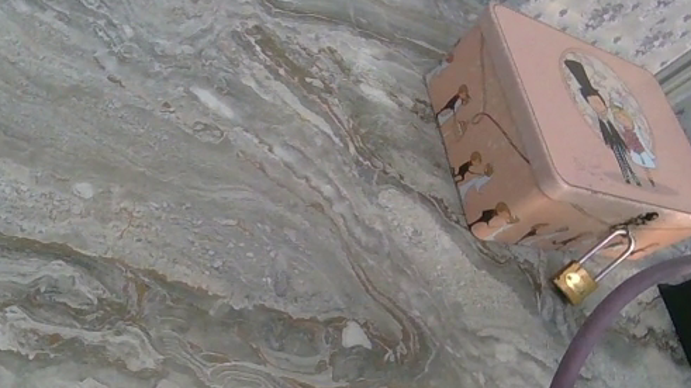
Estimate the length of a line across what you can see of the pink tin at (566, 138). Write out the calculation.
Physical size ≈ 20.0 cm
Endpoints: (518, 12), (604, 237)
Size in pixels = sqrt((604 - 518)^2 + (237 - 12)^2) = 241 px
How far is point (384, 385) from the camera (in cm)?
33.9
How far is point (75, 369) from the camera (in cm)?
25.7
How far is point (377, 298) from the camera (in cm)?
36.5
